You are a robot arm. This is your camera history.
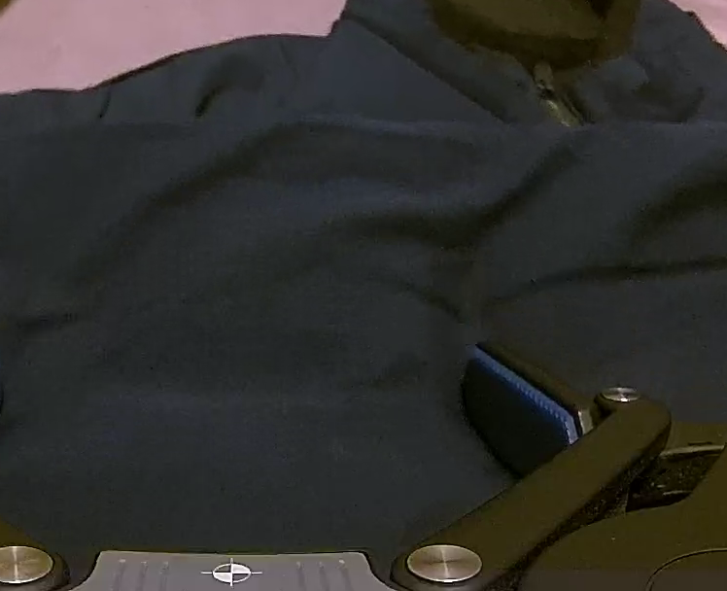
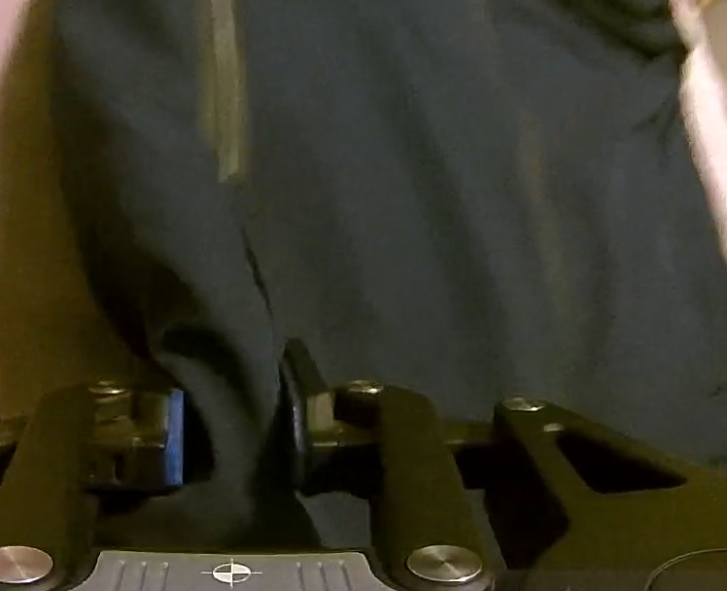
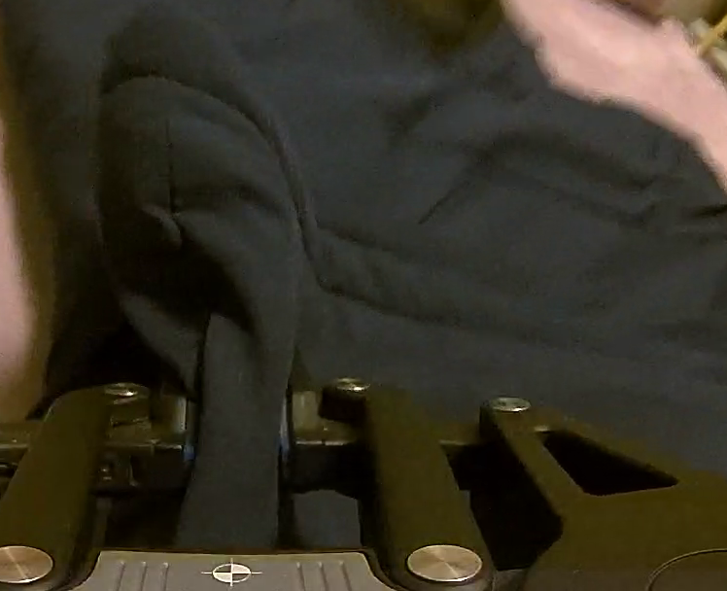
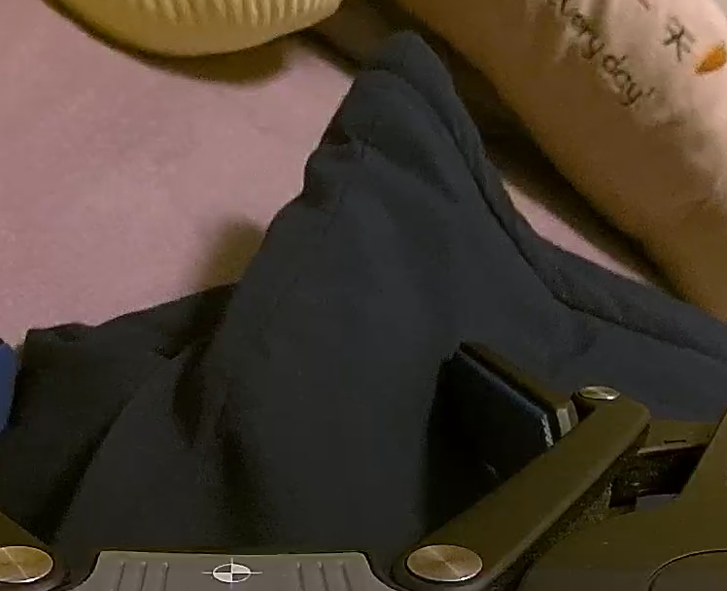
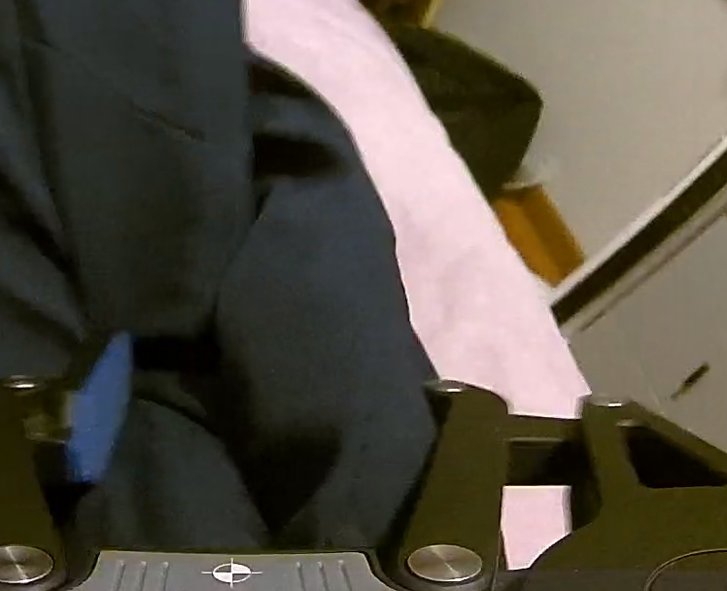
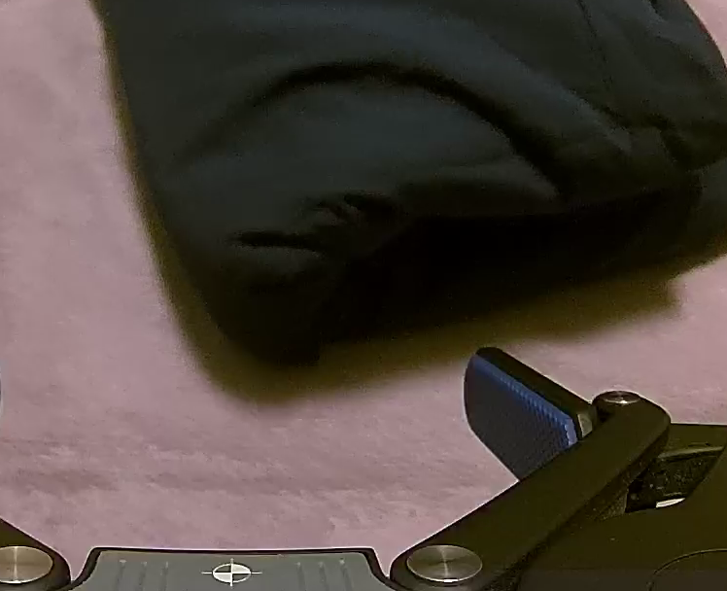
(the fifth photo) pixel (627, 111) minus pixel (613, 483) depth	1.676 m
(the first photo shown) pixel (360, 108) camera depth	0.228 m
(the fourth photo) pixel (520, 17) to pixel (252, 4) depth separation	0.086 m
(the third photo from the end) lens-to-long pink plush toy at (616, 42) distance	0.358 m
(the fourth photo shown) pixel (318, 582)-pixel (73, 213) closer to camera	pixel (318, 582)
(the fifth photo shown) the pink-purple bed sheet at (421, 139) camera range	0.582 m
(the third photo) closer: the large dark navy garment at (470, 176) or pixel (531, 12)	the large dark navy garment at (470, 176)
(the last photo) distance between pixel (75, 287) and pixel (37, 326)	0.025 m
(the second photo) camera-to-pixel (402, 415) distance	0.099 m
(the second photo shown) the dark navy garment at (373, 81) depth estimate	0.263 m
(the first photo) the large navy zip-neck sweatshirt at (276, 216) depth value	0.190 m
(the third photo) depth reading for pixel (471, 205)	0.305 m
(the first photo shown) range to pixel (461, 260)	0.192 m
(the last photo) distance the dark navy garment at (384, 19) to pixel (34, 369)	0.199 m
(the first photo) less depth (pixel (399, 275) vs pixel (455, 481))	pixel (455, 481)
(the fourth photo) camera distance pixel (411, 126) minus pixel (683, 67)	-0.182 m
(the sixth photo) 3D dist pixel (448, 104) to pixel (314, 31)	0.059 m
